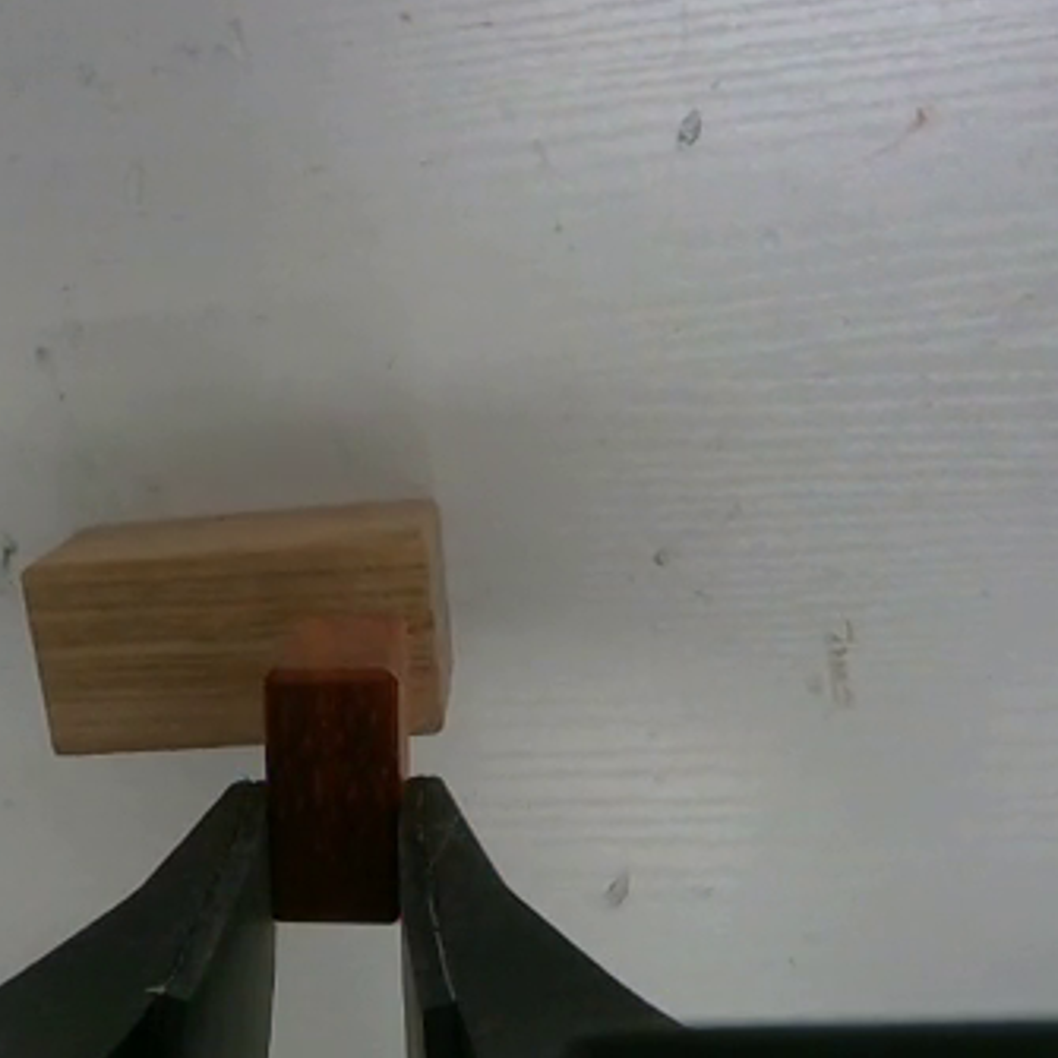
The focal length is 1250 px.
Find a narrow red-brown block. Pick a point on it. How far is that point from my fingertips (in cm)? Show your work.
Where the fingertips would meet: at (341, 805), depth ≈ 14.9 cm
Narrow red-brown block: at (339, 667), depth ≈ 13.5 cm
Forward = object depth - fingertip depth = 13.5 - 14.9 = -1.4 cm
Right of the fingertips ≈ 0.0 cm
Down from the fingertips ≈ -1.7 cm
Straight-line distance = sqrt(forward^2 + right^2 + down^2) = sqrt((-1.4)^2 + 0.0^2 + (-1.7)^2) = 2.2 cm
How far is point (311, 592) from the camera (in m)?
0.176
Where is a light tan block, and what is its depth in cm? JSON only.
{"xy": [159, 620], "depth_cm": 18.0}
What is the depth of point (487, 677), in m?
0.209
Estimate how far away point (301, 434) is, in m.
0.200
